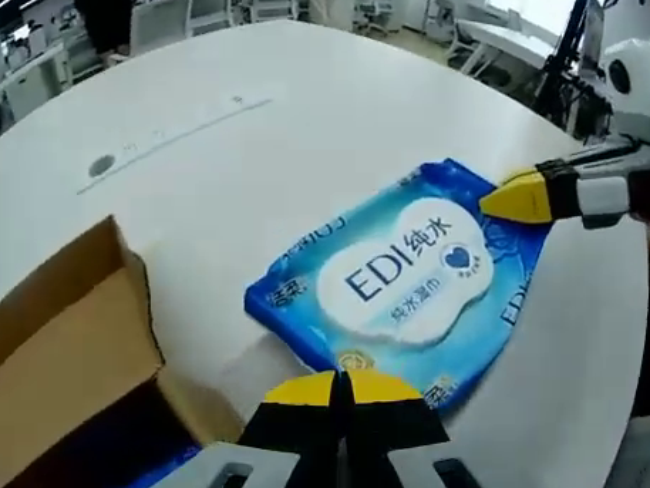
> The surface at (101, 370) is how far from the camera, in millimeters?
About 148 millimeters.
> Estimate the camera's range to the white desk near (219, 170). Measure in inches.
About 11 inches.
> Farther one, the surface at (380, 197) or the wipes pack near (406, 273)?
The surface at (380, 197).
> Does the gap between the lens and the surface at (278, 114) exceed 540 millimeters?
No.
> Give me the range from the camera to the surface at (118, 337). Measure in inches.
About 6 inches.
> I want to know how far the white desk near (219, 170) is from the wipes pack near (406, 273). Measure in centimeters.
About 22 centimeters.
